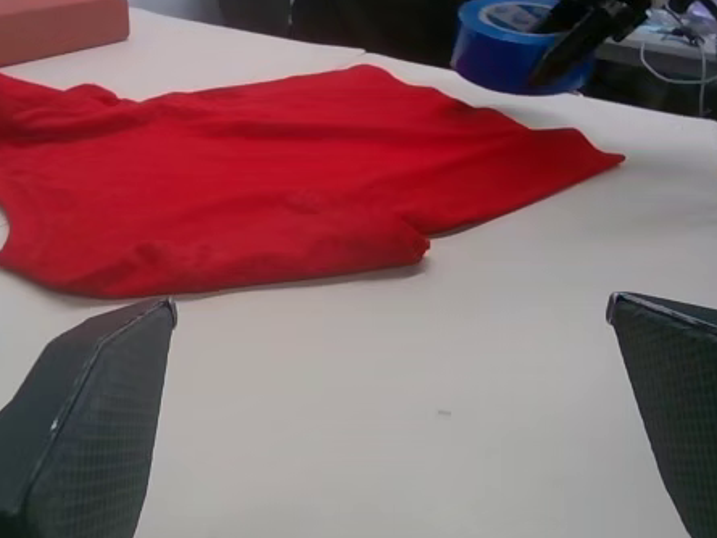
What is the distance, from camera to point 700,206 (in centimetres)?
48.8

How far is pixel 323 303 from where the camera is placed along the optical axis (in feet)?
1.09

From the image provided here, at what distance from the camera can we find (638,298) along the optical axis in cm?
9.4

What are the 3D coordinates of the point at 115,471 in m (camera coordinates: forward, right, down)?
(0.071, -0.028, 0.023)

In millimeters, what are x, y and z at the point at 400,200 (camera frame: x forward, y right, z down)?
(429, 27, -46)

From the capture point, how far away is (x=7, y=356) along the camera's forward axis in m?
0.28

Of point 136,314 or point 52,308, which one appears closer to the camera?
point 136,314

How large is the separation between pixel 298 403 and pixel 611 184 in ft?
1.13

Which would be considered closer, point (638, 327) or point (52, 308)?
point (638, 327)

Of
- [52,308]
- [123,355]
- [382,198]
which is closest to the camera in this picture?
[123,355]

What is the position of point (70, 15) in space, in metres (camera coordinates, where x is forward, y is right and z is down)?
(0.674, -0.319, -0.280)

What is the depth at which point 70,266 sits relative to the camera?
325mm

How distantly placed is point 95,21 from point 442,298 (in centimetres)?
58.1

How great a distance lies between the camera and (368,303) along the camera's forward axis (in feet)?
1.10

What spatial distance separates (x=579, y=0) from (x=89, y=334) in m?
0.49

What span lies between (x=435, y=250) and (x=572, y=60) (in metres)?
0.21

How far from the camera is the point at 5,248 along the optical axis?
1.122 feet

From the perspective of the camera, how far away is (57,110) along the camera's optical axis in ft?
1.55

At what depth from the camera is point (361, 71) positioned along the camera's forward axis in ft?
2.23

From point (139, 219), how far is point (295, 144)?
0.549ft

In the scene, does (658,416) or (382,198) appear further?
(382,198)

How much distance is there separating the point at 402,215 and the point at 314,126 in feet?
0.51

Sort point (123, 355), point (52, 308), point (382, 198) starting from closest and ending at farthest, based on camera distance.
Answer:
point (123, 355) → point (52, 308) → point (382, 198)
